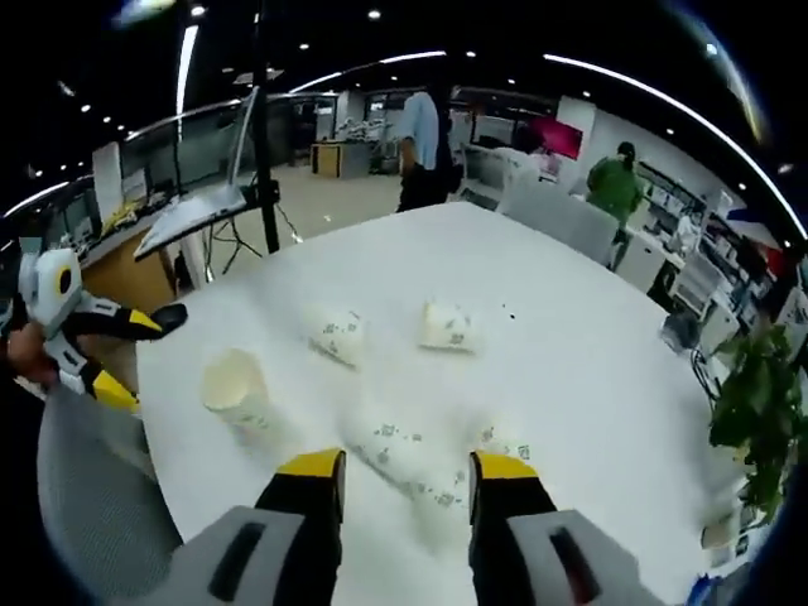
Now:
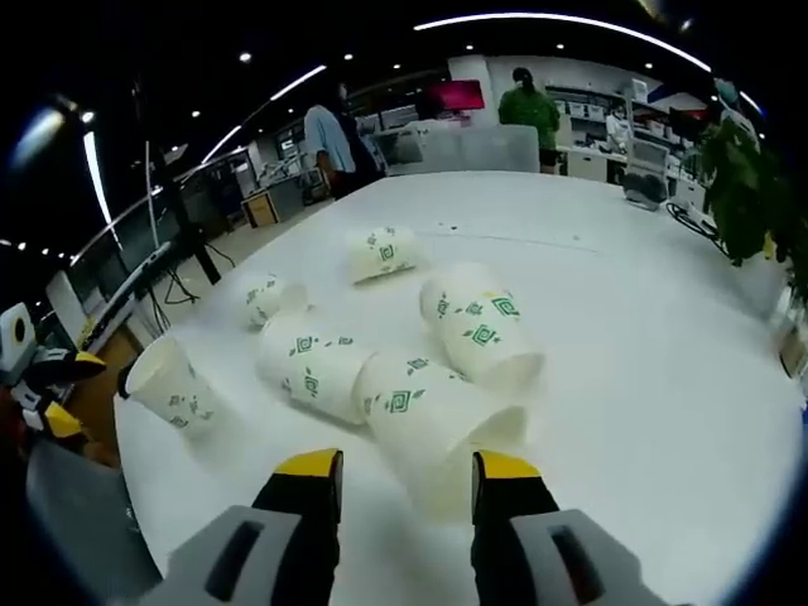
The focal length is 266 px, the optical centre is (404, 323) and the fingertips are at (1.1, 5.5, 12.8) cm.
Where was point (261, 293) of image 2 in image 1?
[341, 333]
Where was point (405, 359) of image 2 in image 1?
[454, 469]
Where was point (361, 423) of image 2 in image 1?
[404, 486]
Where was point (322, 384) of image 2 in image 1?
[392, 461]
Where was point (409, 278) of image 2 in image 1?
[464, 361]
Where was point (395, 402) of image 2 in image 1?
[442, 499]
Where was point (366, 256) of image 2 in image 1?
[439, 332]
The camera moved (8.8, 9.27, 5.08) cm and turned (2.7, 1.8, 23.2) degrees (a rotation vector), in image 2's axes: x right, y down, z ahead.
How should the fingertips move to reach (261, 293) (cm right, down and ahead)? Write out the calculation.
Same point in image 1: (341, 333)
Lens distortion: too large to triangulate
Estimated depth ≈ 26.9 cm
Right of the camera ≈ -16.2 cm
Down from the camera ≈ -3.4 cm
From the fingertips = (right, down, depth) − fingertips = (-16.2, -3.4, 26.9) − (1.1, 5.5, 12.8) = (-17.3, -8.9, 14.1) cm
Is that point where the fingertips would close? no
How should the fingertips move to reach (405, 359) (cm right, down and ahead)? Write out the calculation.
Same point in image 1: (454, 469)
Lens distortion: too large to triangulate
Estimated depth ≈ 15.2 cm
Right of the camera = (x − centre x) × depth ÷ focal length = (405 − 404) × 15.2 ÷ 266 = 0.1 cm
Down from the camera = (y − centre y) × depth ÷ focal length = (359 − 323) × 15.2 ÷ 266 = 2.1 cm
From the fingertips = (right, down, depth) − fingertips = (0.1, 2.1, 15.2) − (1.1, 5.5, 12.8) = (-1.0, -3.4, 2.4) cm
Is that point where the fingertips would close? no
